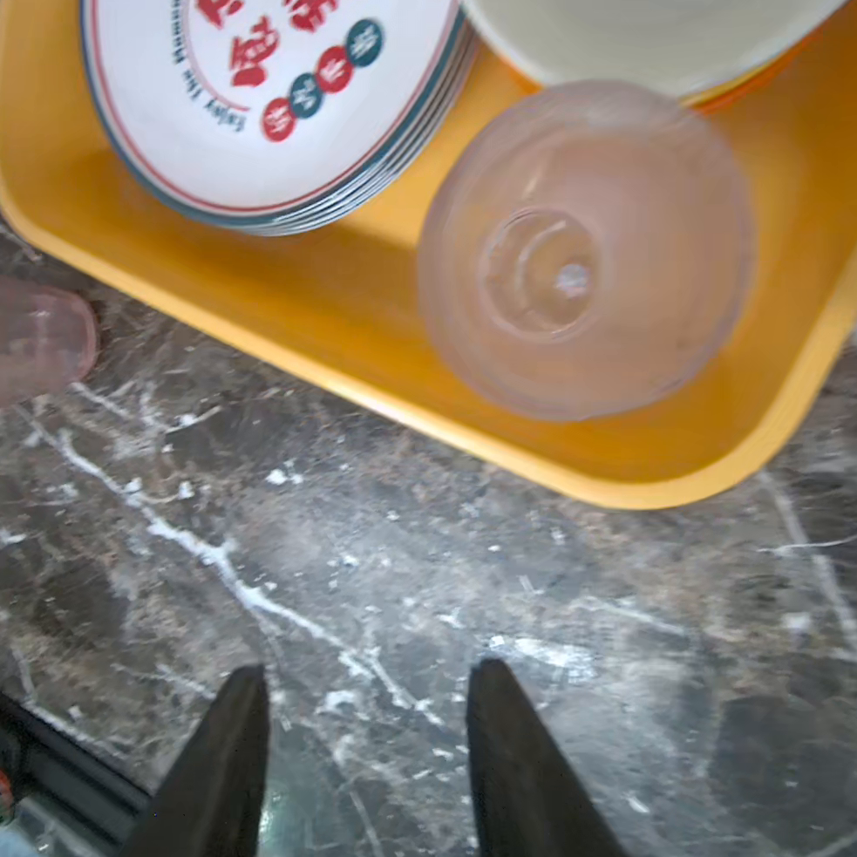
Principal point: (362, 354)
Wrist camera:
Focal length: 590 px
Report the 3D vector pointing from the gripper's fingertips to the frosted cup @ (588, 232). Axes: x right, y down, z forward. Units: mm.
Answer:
(52, -79, 43)
